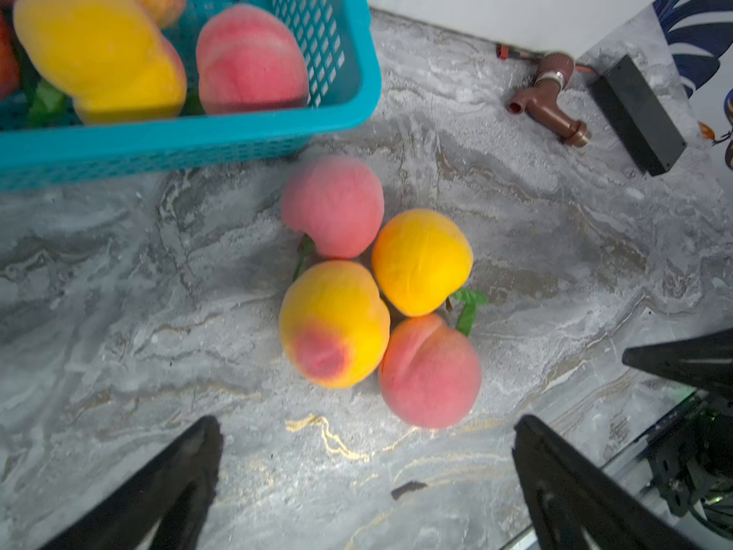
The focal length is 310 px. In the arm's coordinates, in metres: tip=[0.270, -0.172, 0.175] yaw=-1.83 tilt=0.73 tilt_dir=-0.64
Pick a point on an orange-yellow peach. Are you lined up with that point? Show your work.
Orange-yellow peach: at (332, 312)
Spot straight below the gripper: (316, 379)
Error right in the picture: about 0.006 m
Error up in the picture: about 0.039 m
Picture right, in the arm's axes = (cos(yaw), sin(yaw)) = (cos(-1.83), sin(-1.83)) = (-0.256, -0.967)
Picture up, in the arm's axes = (-sin(yaw), cos(yaw)) = (0.967, -0.256)
Move = error right * picture right + error up * picture up = 0.006 * (-0.256, -0.967) + 0.039 * (0.967, -0.256) = (0.036, -0.016) m
New position = tip + move = (0.270, -0.172) + (0.036, -0.016) = (0.306, -0.188) m
Distance to move = sqrt(0.036^2 + (-0.016)^2) = 0.039 m
Lined up (within 0.02 m)? 0.039 >= 0.02, so no
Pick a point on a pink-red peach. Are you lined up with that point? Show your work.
Pink-red peach: at (430, 367)
Spot straight below the gripper: (316, 379)
Error right in the picture: about 0.074 m
Error up in the picture: about 0.005 m
Picture right, in the arm's axes = (cos(yaw), sin(yaw)) = (cos(-1.83), sin(-1.83)) = (-0.256, -0.967)
Picture up, in the arm's axes = (-sin(yaw), cos(yaw)) = (0.967, -0.256)
Move = error right * picture right + error up * picture up = 0.074 * (-0.256, -0.967) + 0.005 * (0.967, -0.256) = (-0.014, -0.073) m
New position = tip + move = (0.270, -0.172) + (-0.014, -0.073) = (0.256, -0.245) m
Distance to move = sqrt((-0.014)^2 + (-0.073)^2) = 0.074 m
Lined up (within 0.02 m)? 0.074 >= 0.02, so no
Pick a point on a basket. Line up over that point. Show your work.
Basket: at (91, 153)
Spot straight below the gripper: (316, 379)
Error right in the picture: about -0.109 m
Error up in the picture: about 0.099 m
Picture right, in the arm's axes = (cos(yaw), sin(yaw)) = (cos(-1.83), sin(-1.83)) = (-0.256, -0.967)
Picture up, in the arm's axes = (-sin(yaw), cos(yaw)) = (0.967, -0.256)
Move = error right * picture right + error up * picture up = -0.109 * (-0.256, -0.967) + 0.099 * (0.967, -0.256) = (0.124, 0.080) m
New position = tip + move = (0.270, -0.172) + (0.124, 0.080) = (0.394, -0.092) m
Distance to move = sqrt(0.124^2 + 0.080^2) = 0.148 m
Lined up to begin with (within 0.02 m)? 0.148 >= 0.02, so no
